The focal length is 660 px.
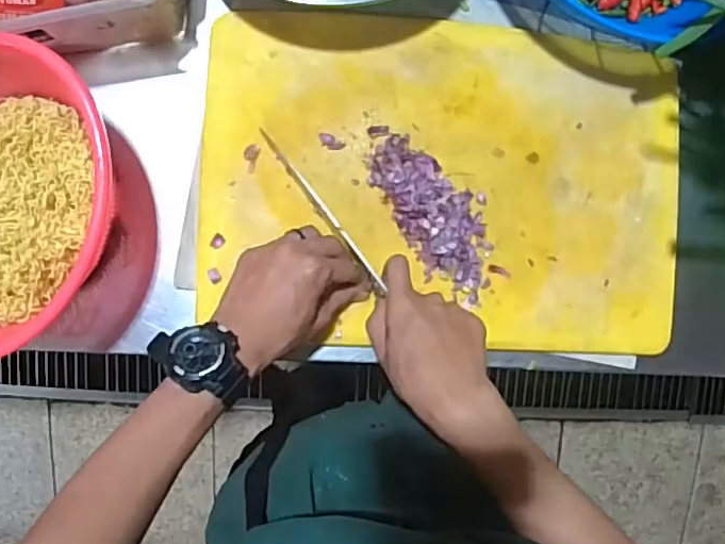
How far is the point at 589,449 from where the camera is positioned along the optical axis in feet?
4.65

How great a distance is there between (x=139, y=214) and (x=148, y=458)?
0.821 ft

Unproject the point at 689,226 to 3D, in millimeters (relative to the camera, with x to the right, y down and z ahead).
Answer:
(330, -54, 605)

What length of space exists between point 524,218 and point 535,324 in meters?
0.10

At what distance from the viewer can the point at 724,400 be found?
1.42 meters

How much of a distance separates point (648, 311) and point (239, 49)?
0.45 meters

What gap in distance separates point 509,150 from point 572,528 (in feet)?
1.09

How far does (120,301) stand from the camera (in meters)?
0.56

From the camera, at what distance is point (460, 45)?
571 mm

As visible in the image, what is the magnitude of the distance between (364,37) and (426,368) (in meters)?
0.30

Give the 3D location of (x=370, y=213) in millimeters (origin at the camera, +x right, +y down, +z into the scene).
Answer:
(6, -51, 567)

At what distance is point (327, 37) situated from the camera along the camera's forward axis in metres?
0.56

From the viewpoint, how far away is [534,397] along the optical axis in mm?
1406

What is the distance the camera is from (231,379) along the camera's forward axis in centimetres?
44.2

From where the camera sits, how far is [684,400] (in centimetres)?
142.4

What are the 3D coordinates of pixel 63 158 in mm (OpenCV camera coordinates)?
(-255, -104, 516)

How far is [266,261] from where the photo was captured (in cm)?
49.7
